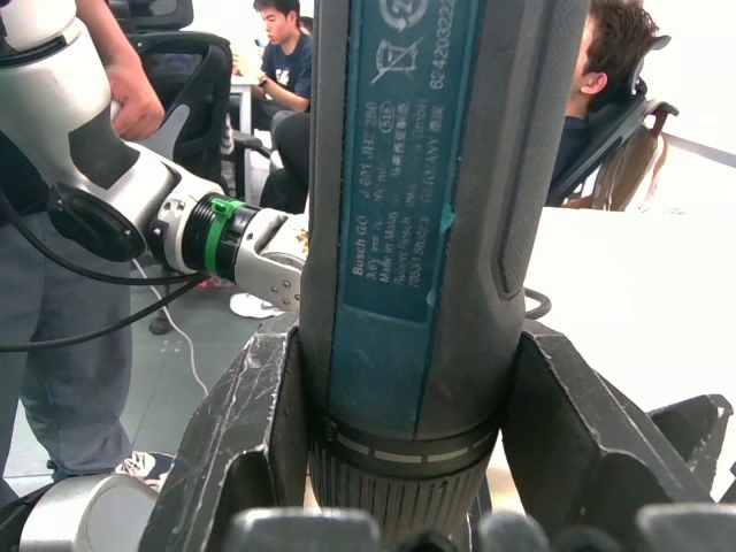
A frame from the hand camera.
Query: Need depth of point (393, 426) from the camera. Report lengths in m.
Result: Estimated at 0.072 m.
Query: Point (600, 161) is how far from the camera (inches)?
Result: Estimated at 40.3 in.
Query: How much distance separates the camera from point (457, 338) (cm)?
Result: 6.5 cm.
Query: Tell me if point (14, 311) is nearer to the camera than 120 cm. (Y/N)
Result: Y.
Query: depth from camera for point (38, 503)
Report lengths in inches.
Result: Roughly 11.9 in.
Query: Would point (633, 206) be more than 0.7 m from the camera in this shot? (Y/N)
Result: Y.
